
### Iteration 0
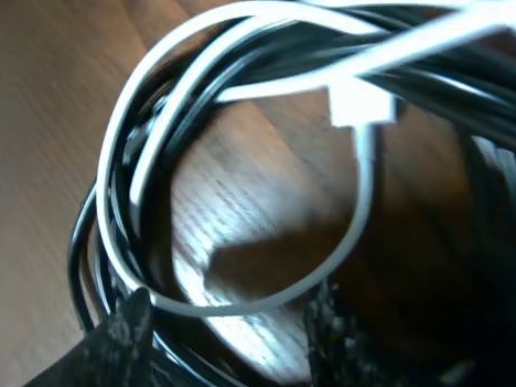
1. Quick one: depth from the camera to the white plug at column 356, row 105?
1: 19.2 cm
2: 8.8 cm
2
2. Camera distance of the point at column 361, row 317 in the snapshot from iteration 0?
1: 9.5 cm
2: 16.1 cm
1

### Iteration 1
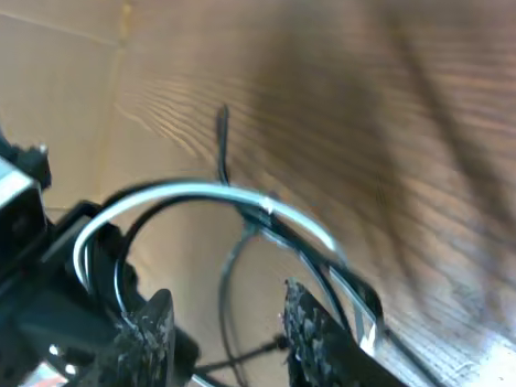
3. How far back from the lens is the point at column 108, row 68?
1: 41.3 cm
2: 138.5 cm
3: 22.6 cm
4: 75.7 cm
4
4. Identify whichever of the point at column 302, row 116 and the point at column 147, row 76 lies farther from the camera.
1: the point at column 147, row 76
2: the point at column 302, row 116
1
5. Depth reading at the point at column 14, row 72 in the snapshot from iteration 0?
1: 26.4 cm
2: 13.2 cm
2

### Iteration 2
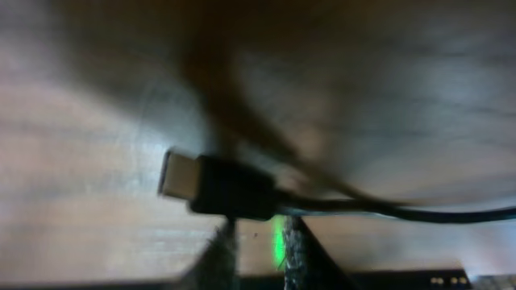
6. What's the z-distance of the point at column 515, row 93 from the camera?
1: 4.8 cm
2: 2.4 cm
1
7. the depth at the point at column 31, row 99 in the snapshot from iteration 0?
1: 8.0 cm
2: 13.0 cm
2
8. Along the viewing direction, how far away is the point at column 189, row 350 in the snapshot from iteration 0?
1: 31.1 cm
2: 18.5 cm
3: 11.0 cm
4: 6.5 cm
3
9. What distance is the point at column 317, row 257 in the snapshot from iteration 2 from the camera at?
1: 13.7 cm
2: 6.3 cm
2
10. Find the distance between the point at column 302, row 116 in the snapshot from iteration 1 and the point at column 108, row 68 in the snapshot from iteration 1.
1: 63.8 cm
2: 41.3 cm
1
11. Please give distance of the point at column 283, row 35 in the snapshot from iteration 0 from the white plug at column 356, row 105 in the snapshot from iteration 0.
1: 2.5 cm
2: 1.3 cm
1
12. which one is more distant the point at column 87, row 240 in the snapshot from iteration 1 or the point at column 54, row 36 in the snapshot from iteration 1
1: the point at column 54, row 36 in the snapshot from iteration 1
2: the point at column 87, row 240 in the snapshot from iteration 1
1
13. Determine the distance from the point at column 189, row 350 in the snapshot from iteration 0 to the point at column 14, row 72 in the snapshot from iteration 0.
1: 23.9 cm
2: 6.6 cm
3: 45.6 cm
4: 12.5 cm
4
